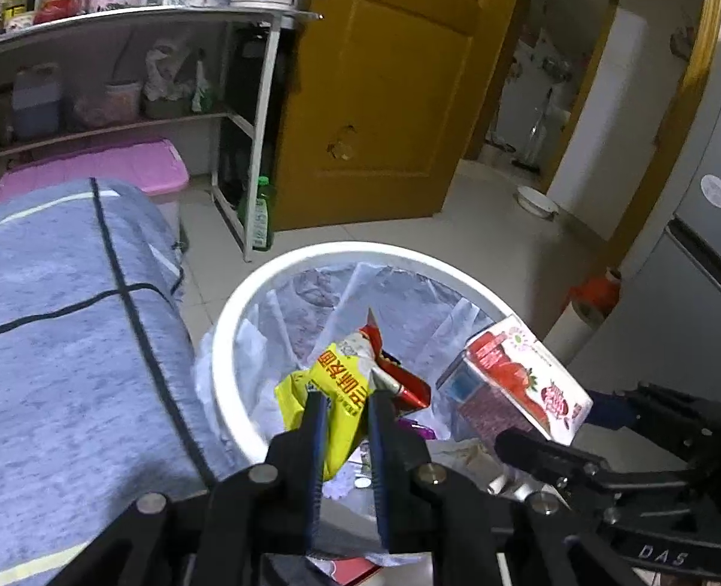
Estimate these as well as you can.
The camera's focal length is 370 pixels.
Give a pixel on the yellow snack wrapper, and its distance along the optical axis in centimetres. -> (332,381), 12.5 cm
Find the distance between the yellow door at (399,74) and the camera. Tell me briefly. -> 105.8 cm from the camera.
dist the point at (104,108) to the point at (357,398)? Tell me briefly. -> 108.9 cm
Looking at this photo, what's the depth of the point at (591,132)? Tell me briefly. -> That's 181.0 cm.
